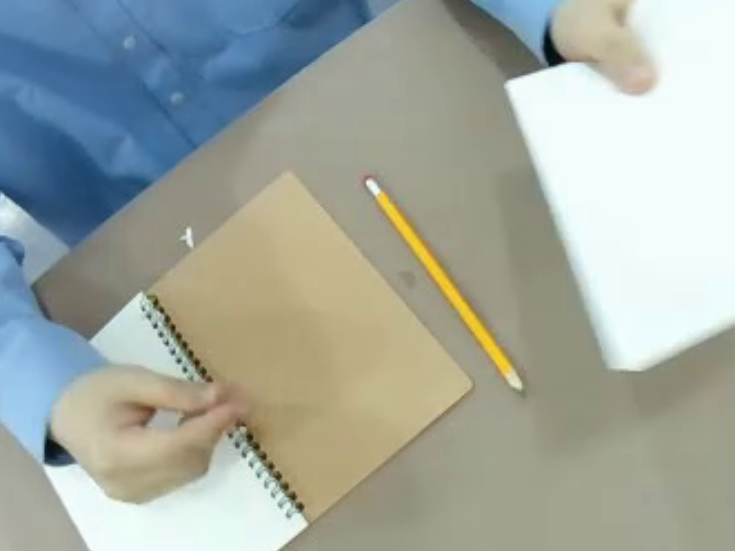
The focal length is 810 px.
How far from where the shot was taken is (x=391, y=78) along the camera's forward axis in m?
0.577

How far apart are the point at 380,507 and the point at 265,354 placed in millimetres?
129

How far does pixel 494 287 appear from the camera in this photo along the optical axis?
1.671 ft

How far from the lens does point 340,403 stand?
0.511 m

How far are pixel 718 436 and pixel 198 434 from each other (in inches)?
12.36

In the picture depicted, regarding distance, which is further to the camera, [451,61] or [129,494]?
[451,61]

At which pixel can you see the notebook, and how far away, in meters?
(247, 403), 0.526 meters

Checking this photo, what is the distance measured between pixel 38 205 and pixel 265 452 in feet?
1.002

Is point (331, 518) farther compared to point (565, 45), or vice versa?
point (331, 518)

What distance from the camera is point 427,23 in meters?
0.584

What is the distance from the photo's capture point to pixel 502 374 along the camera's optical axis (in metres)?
0.487

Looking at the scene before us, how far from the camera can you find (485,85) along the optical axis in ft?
1.820

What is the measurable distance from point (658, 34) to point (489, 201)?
0.179 meters

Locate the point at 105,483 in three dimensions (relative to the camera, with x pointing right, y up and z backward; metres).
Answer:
(-0.162, -0.124, -0.463)

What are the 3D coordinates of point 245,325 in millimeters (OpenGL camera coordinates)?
(-84, -33, -546)

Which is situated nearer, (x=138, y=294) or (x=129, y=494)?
(x=129, y=494)

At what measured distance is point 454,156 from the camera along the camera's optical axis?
1.787 ft

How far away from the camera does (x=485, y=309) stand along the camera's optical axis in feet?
1.661
